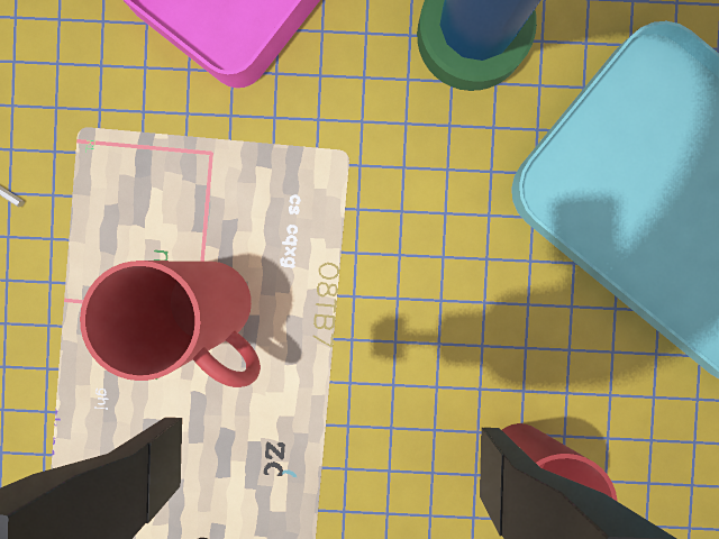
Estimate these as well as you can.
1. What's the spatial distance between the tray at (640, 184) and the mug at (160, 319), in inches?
The vector from the tray at (640, 184) to the mug at (160, 319) has a length of 15.5 inches.
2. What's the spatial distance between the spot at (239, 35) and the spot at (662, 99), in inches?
The vector from the spot at (239, 35) to the spot at (662, 99) has a length of 13.6 inches.
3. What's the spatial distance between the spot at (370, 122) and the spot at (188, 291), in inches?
The vector from the spot at (370, 122) to the spot at (188, 291) has a length of 7.8 inches.
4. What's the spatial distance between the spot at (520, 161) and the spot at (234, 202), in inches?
The vector from the spot at (520, 161) to the spot at (234, 202) has a length of 9.3 inches.
